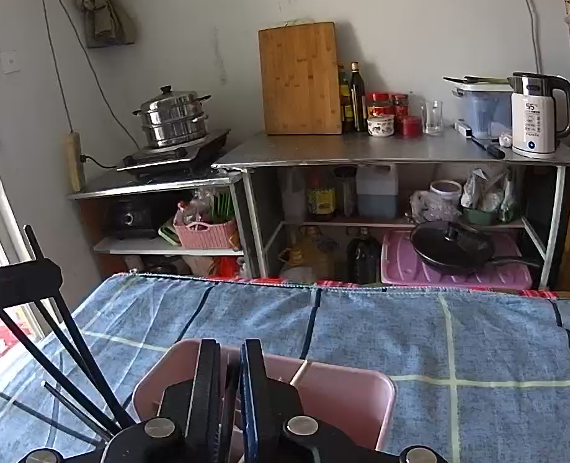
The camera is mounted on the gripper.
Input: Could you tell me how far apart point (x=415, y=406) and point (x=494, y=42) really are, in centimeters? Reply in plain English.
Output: The actual distance between point (x=415, y=406) and point (x=494, y=42) is close to 142.6 centimeters.
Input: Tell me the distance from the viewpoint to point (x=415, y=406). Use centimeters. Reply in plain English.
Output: The depth of point (x=415, y=406) is 32.6 centimeters.
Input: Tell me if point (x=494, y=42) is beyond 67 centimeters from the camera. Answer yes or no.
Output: Yes
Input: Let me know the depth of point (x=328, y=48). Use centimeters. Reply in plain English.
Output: The z-distance from the camera to point (x=328, y=48) is 132.5 centimeters.
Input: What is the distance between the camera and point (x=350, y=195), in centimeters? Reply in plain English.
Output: Point (x=350, y=195) is at a depth of 148.7 centimeters.
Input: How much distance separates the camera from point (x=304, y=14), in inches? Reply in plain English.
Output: The range from the camera to point (x=304, y=14) is 52.6 inches.
